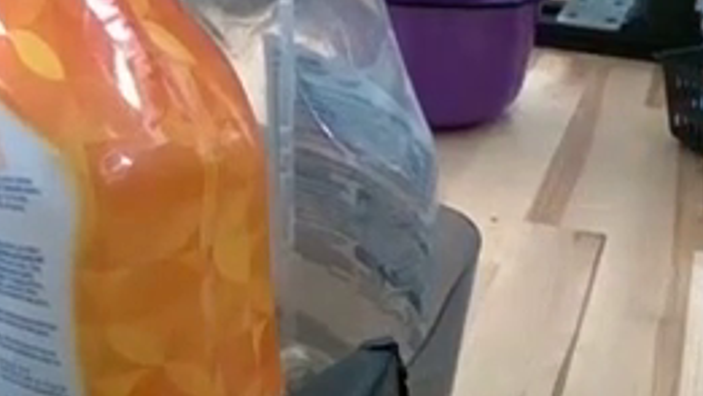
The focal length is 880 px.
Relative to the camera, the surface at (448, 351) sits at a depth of 278 millimetres.
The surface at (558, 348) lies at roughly 348 millimetres from the camera.
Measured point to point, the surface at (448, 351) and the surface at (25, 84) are 144 millimetres apart.
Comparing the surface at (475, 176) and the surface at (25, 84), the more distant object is the surface at (475, 176).
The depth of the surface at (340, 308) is 258 millimetres.
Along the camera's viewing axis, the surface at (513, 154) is 515 millimetres out.
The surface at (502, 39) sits 517 millimetres from the camera.
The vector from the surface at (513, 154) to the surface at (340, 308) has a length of 282 millimetres.
